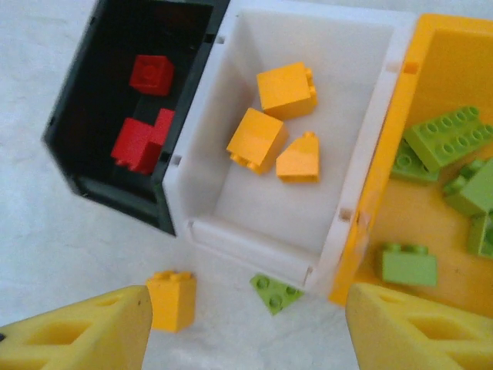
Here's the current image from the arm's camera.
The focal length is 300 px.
Distance from the claw tips to the orange-yellow bin @ x=447, y=77 is estimated at 20 centimeters.
Of the black bin @ x=116, y=196 and the white bin @ x=254, y=240, the fingers are closer to the white bin.
